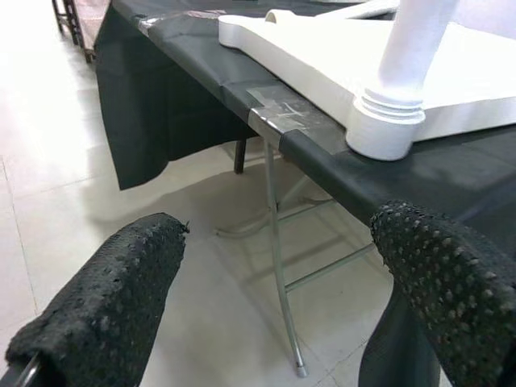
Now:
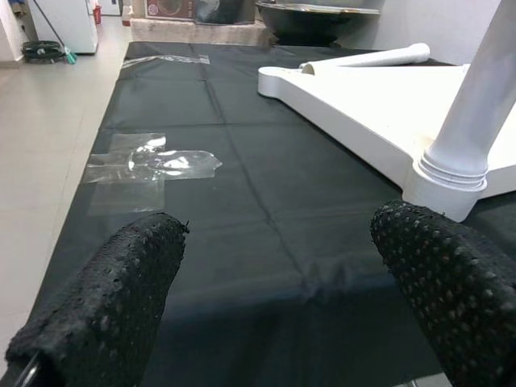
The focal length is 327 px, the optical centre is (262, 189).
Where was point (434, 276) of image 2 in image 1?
on the gripper
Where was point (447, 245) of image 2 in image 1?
on the gripper
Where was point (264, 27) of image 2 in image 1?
out of view
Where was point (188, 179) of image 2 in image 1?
hidden
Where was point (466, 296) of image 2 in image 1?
on the gripper
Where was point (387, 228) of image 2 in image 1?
on the gripper
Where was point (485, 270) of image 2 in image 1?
on the gripper
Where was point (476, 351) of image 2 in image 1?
on the gripper
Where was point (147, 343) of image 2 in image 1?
on the gripper
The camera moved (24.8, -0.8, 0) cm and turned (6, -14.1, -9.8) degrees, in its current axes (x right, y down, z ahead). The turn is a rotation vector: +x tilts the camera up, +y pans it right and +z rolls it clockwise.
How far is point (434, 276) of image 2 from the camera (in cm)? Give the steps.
Same point in image 1: it moves with the camera, so can't triangulate
Depth by eye ≈ 7.4 cm
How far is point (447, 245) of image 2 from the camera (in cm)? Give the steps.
Same point in image 1: it moves with the camera, so can't triangulate
Depth by eye ≈ 7.2 cm
